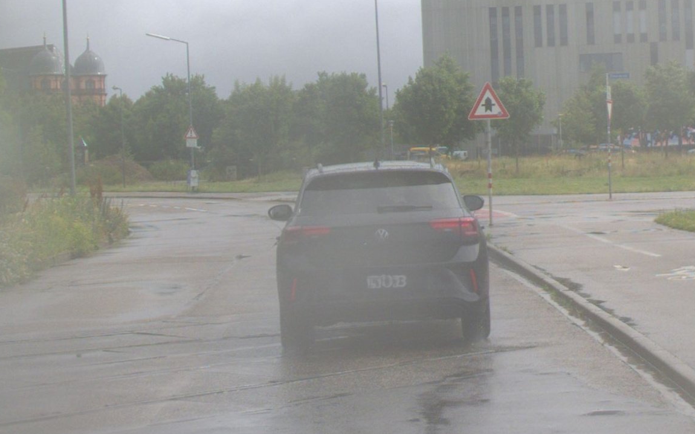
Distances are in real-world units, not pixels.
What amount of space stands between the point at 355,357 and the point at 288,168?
157 cm

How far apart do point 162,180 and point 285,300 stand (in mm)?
1343

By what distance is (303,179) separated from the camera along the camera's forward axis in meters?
16.5

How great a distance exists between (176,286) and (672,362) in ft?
13.4

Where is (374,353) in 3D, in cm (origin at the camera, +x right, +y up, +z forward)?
(21, -108, 1647)

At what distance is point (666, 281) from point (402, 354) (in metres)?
6.53

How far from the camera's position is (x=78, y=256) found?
1411 inches

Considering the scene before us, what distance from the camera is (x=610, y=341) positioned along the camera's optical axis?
1682 centimetres

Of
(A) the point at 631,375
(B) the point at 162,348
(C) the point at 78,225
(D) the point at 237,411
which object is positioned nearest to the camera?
(D) the point at 237,411

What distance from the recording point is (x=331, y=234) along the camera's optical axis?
1639 cm

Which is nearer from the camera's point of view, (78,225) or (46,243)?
(46,243)

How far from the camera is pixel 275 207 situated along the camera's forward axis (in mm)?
16320

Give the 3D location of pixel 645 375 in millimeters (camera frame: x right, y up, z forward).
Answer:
(2064, -1093, 14320)

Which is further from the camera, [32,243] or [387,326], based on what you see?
[32,243]

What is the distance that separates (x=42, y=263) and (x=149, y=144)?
17279 mm

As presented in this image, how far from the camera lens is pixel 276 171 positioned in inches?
643

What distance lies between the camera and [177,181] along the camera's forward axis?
16367mm

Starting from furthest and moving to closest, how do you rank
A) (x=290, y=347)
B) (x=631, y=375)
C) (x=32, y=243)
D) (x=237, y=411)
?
(x=32, y=243), (x=290, y=347), (x=631, y=375), (x=237, y=411)

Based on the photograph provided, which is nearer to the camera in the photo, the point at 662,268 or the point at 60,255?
the point at 662,268

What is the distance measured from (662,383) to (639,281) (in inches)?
362

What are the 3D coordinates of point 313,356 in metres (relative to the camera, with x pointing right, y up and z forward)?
(-0.27, -1.10, 16.45)

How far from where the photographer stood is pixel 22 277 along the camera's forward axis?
30.7m

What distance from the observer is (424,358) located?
16.3 meters
